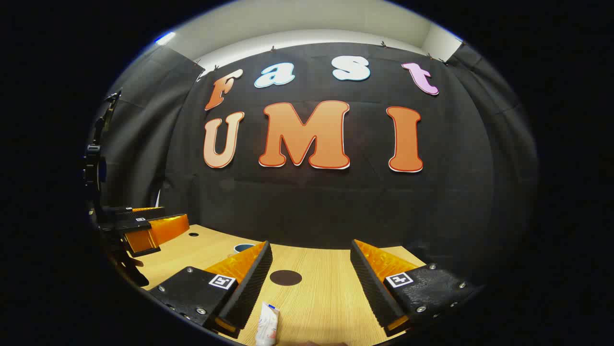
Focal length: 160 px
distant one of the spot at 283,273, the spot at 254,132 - the spot at 254,132
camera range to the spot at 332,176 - 53 centimetres
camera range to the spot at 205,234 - 58 centimetres
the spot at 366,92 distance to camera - 50 centimetres
